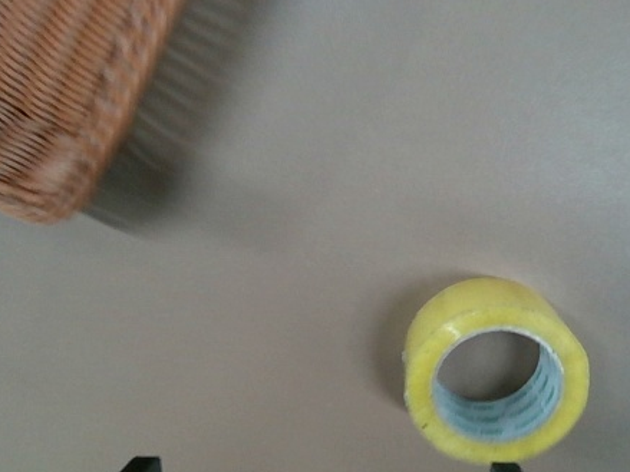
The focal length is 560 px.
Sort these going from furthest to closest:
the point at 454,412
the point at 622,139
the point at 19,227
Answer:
the point at 19,227, the point at 454,412, the point at 622,139

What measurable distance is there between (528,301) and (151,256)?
249 mm

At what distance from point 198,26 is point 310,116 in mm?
83

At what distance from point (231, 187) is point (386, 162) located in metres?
0.10

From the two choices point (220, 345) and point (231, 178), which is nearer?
point (231, 178)

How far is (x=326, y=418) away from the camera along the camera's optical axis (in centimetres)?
40.0

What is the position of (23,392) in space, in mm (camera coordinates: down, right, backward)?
(118, -218, -425)

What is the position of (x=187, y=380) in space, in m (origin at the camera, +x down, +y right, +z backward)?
(0.106, -0.093, -0.406)

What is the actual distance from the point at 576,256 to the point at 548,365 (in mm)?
74

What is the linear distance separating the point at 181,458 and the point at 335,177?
24.6 cm

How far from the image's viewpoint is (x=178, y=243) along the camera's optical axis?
381mm

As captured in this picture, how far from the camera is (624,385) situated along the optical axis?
36.6cm

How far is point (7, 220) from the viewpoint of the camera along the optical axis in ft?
1.29

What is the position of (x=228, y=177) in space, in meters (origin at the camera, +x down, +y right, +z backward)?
(-0.037, -0.054, -0.366)

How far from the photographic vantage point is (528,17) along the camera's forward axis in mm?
323

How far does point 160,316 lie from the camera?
15.60 inches

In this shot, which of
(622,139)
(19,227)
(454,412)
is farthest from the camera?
(19,227)

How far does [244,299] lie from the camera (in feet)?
1.26

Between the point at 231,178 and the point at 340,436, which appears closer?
the point at 231,178

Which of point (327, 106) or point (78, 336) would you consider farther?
point (78, 336)

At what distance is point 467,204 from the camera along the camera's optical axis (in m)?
0.35

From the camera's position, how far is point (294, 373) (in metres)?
0.40

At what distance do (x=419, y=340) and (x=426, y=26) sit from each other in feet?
0.61
